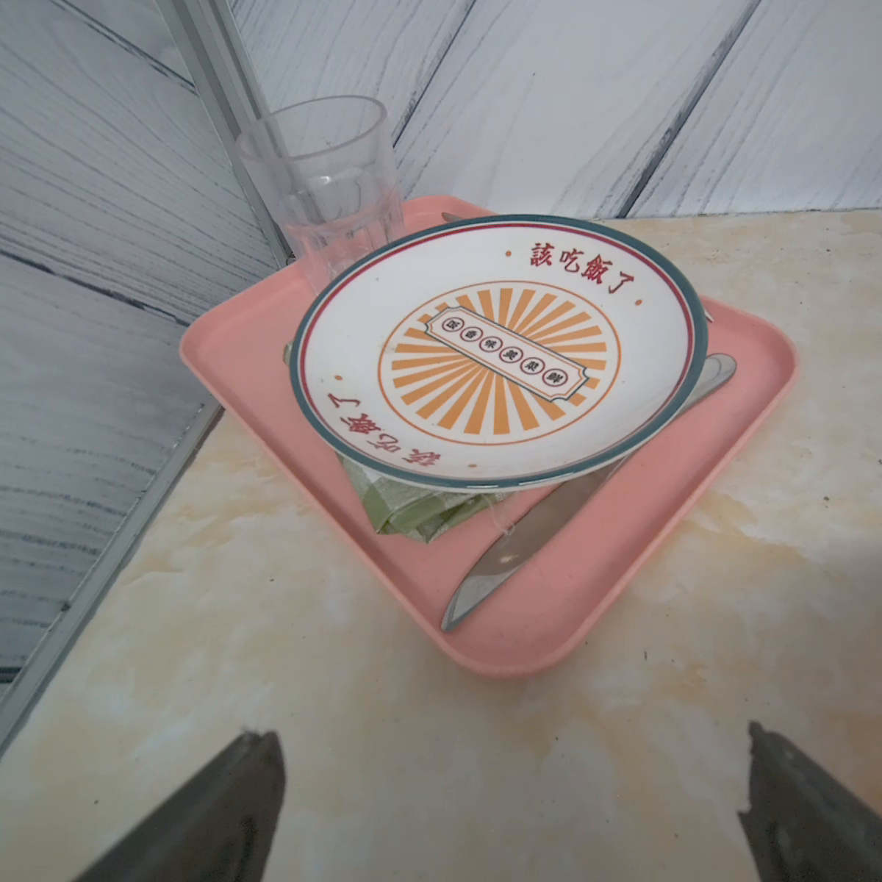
Which is closer to the manipulator's fingertips, the plate at x=495, y=352 or the pink tray at x=594, y=553? pink tray
how far from the knife at x=534, y=526 are the gripper tips right now
Use inches. Leave out the unit. 4.4
